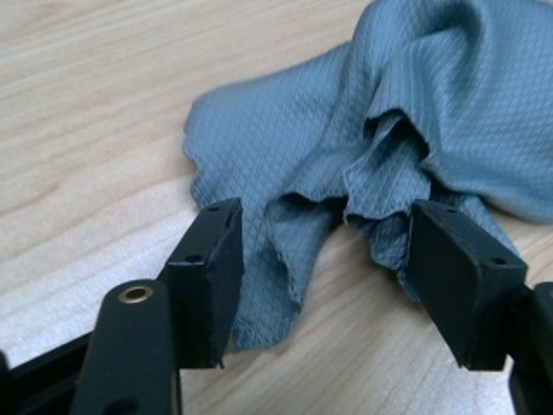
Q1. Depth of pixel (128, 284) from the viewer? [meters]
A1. Depth: 0.069 m.

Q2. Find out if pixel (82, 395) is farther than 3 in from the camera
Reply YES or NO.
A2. NO

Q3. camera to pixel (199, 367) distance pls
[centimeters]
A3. Close to 7.3 cm.

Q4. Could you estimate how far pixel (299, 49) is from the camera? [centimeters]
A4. I'd say 17.1 cm.

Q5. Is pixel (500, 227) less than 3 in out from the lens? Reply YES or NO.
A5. NO

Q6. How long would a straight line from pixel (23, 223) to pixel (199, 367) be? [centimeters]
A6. That's roughly 7.7 cm.

